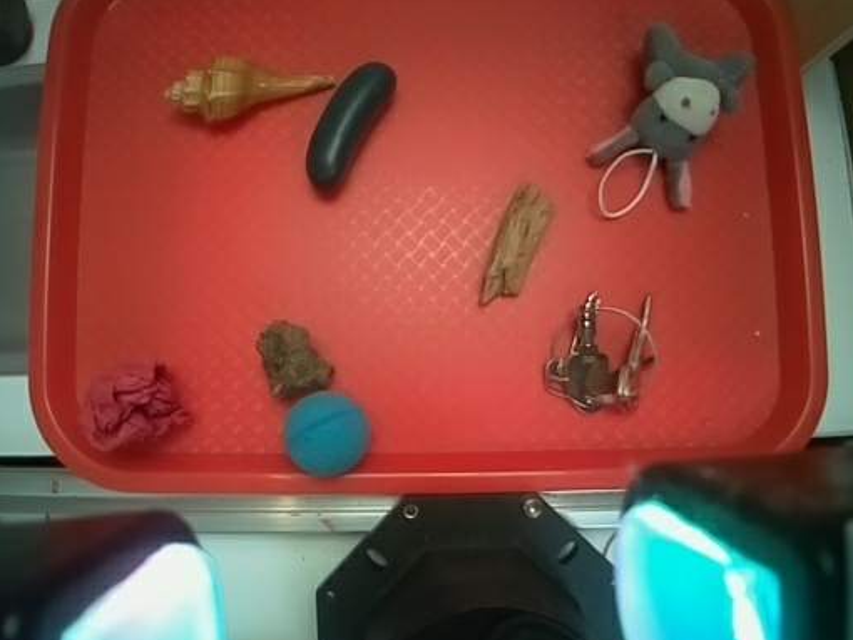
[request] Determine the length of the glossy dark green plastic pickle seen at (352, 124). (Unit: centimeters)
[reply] 6.8 cm
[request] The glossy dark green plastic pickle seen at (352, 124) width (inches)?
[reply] 1.0 in
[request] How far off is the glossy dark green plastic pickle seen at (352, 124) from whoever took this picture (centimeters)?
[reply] 26.3 cm
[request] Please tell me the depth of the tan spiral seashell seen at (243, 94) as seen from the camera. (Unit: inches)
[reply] 10.5 in
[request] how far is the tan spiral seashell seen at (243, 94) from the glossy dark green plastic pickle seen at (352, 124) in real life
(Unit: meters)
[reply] 0.058 m
